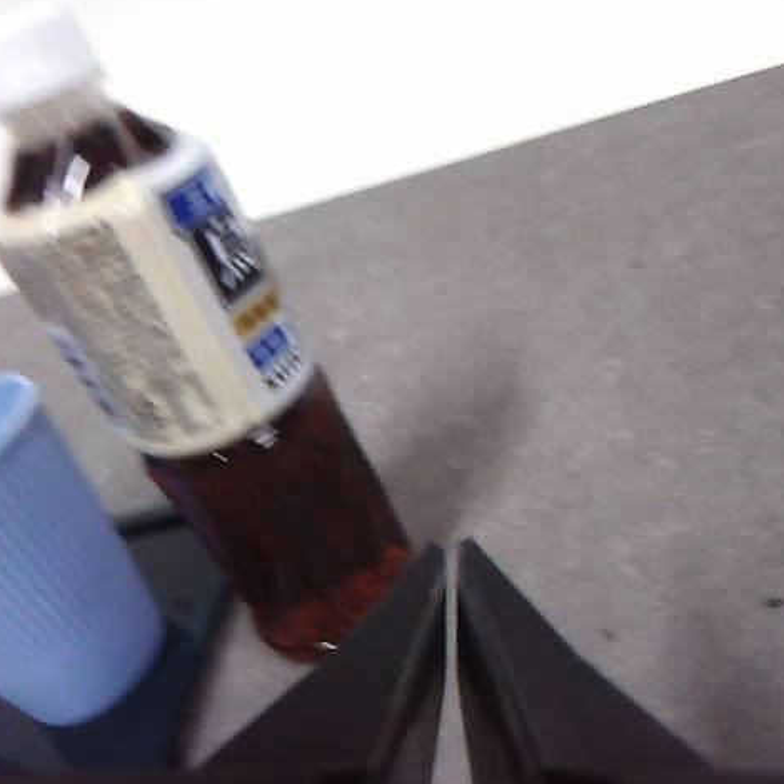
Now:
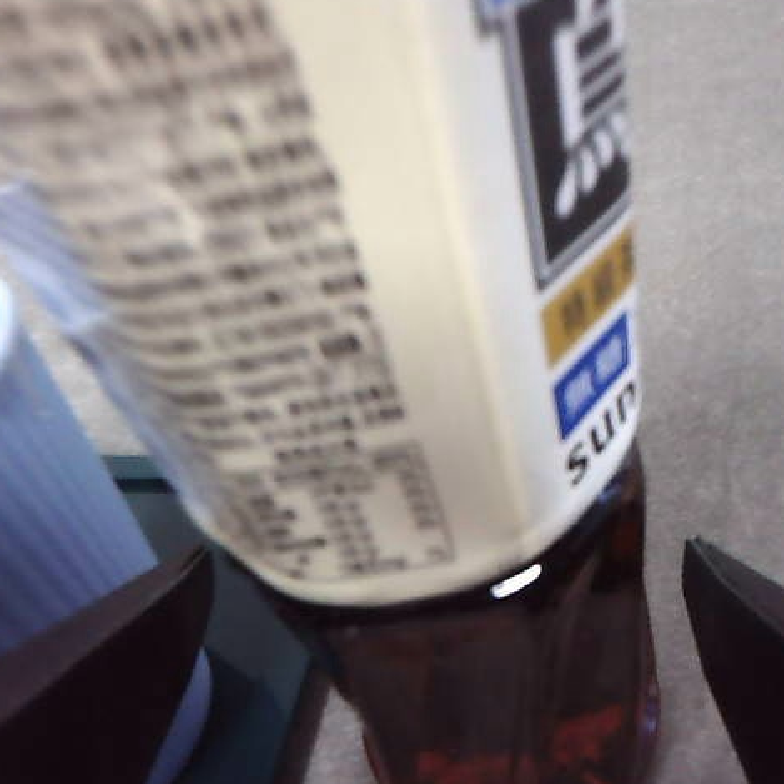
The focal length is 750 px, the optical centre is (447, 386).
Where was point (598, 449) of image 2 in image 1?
[283, 380]
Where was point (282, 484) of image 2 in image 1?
[153, 395]
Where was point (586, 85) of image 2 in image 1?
[229, 252]
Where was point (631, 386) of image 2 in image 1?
[296, 357]
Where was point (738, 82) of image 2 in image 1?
[512, 220]
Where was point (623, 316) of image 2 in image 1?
[278, 325]
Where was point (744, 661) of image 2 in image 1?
on the gripper
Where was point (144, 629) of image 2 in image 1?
on the gripper
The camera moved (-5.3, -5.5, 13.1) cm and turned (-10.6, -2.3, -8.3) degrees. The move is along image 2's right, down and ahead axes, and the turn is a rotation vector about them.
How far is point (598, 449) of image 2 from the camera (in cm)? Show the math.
Match in image 1: (283, 380)
Lens distortion: small
Without the rotation = (283, 380) rotated by (10.6, 2.3, 8.3) degrees = (324, 218)
Shift in x = 324 − 598 = -274 px
Pixels from centre = 324 − 447 = -123 px
Depth = (focal length × move right − pixels from centre × move ahead) / shift = (750 × (-5.3) − (-123) × 13.1) / (-274) = (-3975 − (-1611.3)) / (-274) = -2363.7 / (-274) = 8.6 cm
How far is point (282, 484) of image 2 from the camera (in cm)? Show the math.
Match in image 1: (153, 395)
Lens distortion: small
Without the rotation = (153, 395) rotated by (10.6, 2.3, 8.3) degrees = (194, 215)
Shift in y = 215 − 484 = -269 px
Pixels from centre = 215 − 386 = -171 px
Depth = (focal length × move down − pixels from centre × move ahead) / shift = (750 × (-5.5) − (-171) × 13.1) / (-269) = (-4125 − (-2240.1)) / (-269) = -1884.9 / (-269) = 7.0 cm
